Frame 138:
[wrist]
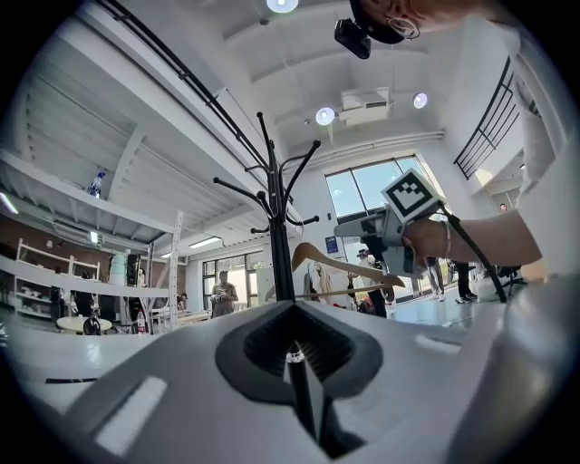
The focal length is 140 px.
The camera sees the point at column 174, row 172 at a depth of one hundred thirty-five centimetres.
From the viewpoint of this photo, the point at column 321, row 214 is three hundred seventy-eight centimetres away.
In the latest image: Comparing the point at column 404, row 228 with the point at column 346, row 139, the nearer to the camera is the point at column 404, row 228.
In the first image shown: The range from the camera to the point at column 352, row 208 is three hundred sixty-five centimetres.
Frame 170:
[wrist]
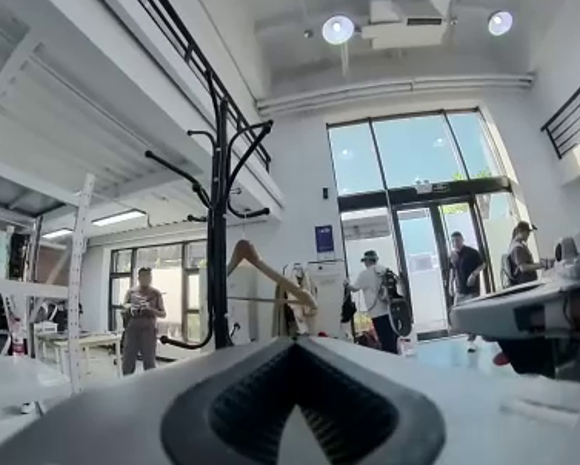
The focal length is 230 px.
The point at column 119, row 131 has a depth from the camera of one hundred seventy-one centimetres.
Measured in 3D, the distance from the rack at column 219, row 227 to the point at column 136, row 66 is one hundred thirty-two centimetres.
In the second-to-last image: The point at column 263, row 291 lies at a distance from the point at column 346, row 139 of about five hundred two centimetres.
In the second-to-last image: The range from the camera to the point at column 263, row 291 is three hundred seventeen centimetres.
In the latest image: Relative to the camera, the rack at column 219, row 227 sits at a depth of fifty-five centimetres.
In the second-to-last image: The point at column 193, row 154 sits one hundred two centimetres from the camera.
